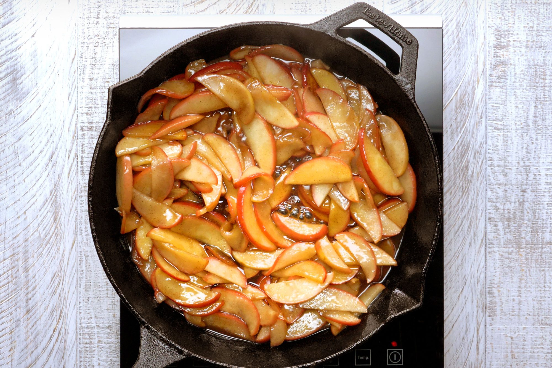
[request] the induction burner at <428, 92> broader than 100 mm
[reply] yes
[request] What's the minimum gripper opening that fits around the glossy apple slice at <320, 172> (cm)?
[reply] 2.3 cm
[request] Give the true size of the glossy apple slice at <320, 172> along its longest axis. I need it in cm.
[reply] 5.9 cm
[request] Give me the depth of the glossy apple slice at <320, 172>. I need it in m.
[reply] 0.471 m
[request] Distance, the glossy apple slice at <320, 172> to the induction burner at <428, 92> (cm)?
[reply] 13.0 cm
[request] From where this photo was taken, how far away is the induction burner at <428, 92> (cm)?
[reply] 49.1 cm
